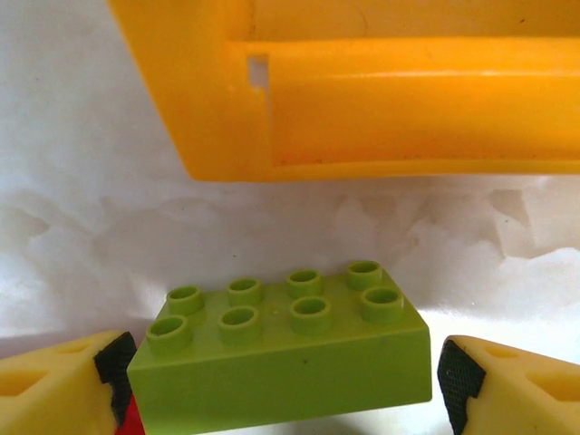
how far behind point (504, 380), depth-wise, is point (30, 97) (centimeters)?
2.0

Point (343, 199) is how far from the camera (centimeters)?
9.7

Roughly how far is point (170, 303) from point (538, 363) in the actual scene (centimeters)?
8.4

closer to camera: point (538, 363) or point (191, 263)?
point (538, 363)

